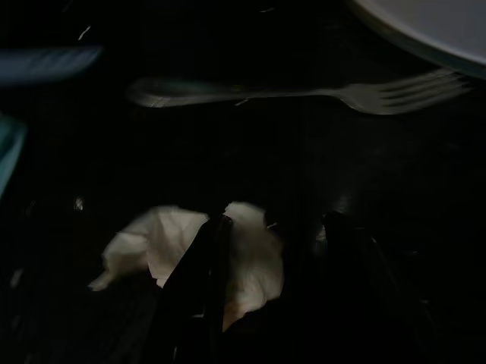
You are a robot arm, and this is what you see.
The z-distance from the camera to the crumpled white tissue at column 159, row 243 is 118 mm.
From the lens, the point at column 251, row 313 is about 109 mm away.
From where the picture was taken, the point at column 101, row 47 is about 198 mm away.
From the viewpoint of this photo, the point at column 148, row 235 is 121 mm away.
